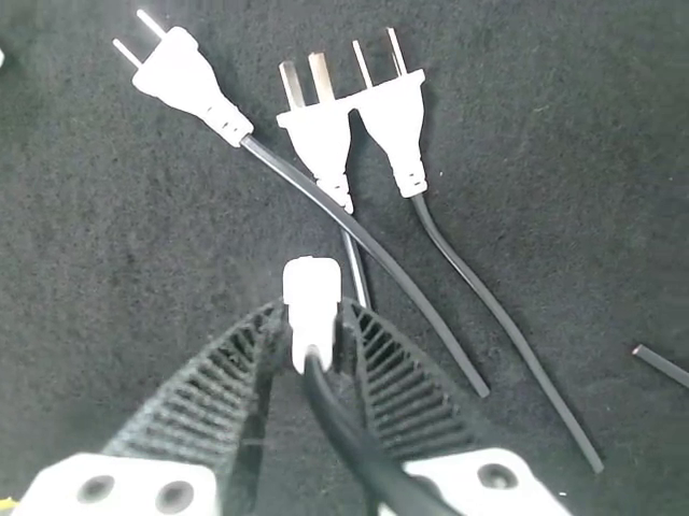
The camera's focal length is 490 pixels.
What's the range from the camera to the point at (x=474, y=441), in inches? 3.4 inches.
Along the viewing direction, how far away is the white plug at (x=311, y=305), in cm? 12.5 centimetres.
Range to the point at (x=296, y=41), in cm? 16.4 centimetres.
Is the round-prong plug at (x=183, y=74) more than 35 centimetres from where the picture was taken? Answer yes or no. No.
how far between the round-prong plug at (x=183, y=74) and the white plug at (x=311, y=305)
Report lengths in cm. 8.9 centimetres.
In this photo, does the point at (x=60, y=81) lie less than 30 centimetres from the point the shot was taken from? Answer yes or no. Yes.
